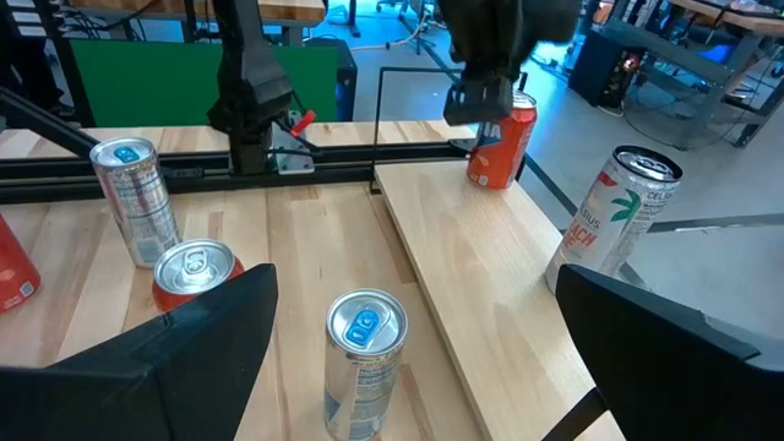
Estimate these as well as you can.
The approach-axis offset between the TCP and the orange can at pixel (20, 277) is 9.0 in.
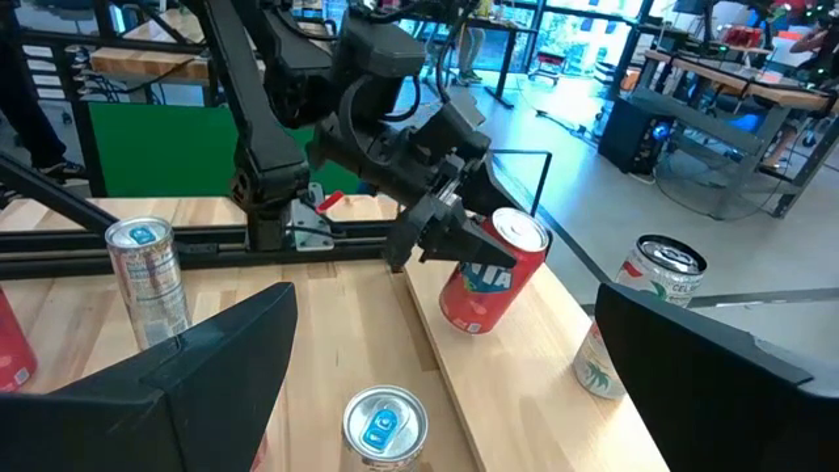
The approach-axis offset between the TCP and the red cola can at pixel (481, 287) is 9.8 in.
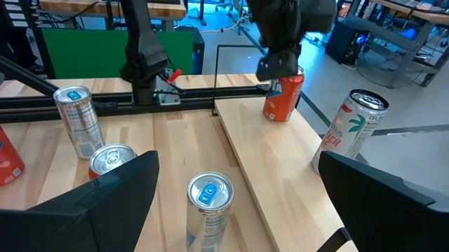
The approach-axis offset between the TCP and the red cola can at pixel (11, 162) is 8.9 in.
